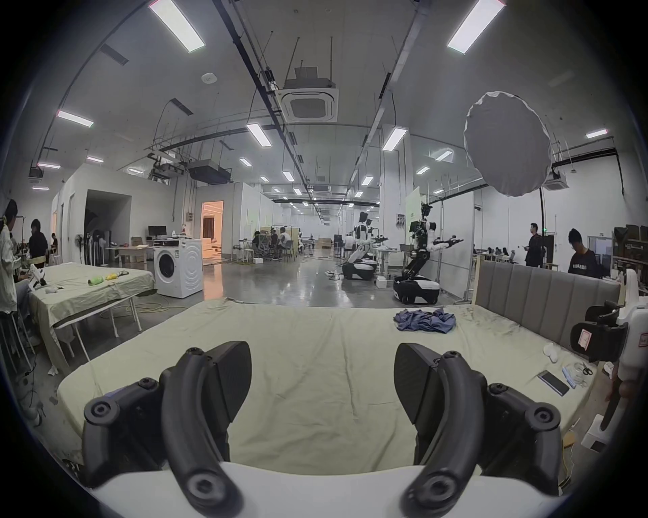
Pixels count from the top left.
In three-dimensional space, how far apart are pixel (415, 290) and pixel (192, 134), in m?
8.884 m
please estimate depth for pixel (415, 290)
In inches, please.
99.9 in
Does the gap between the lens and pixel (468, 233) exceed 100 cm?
yes
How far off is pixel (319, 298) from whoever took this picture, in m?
2.889 m
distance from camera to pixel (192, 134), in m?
5.322 m
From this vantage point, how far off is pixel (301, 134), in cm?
659.0 cm
